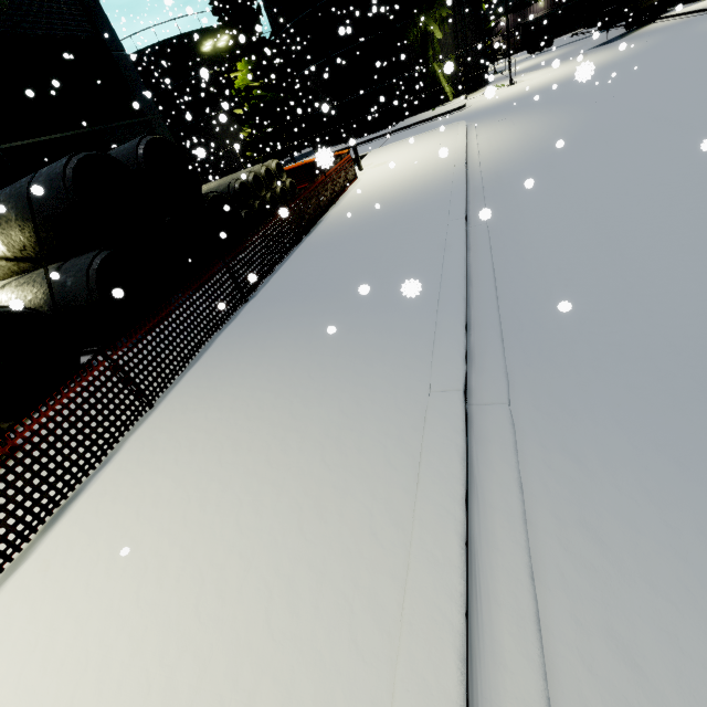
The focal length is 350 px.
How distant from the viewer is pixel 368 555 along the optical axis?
2537 millimetres

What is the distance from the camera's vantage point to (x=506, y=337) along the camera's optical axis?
431cm

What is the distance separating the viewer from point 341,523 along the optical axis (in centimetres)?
279

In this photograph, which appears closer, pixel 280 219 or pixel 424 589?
pixel 424 589

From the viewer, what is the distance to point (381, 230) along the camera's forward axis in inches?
328

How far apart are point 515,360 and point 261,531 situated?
3111 mm

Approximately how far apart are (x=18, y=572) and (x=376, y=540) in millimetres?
3663

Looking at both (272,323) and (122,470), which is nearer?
(122,470)

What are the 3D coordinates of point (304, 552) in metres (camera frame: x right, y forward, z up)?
(-0.38, 2.72, -1.53)

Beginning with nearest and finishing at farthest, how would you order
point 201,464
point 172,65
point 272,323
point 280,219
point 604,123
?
point 201,464 < point 272,323 < point 280,219 < point 604,123 < point 172,65

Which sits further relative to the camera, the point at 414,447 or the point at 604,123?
the point at 604,123

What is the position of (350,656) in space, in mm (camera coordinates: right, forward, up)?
(-16, 2105, -1806)

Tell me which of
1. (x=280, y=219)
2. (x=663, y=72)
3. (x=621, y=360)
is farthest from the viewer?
(x=663, y=72)

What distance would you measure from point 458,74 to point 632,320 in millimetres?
34677

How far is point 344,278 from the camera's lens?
674 cm

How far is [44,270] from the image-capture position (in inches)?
302

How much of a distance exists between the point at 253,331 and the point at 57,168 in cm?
553

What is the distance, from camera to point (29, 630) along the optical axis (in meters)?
2.94

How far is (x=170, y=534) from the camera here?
326 centimetres

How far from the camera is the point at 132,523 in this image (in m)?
3.53

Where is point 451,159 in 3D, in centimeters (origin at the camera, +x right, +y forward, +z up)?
(331, 1196, 656)

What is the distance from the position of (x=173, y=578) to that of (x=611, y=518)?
337 cm

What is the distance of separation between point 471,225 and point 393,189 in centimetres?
483
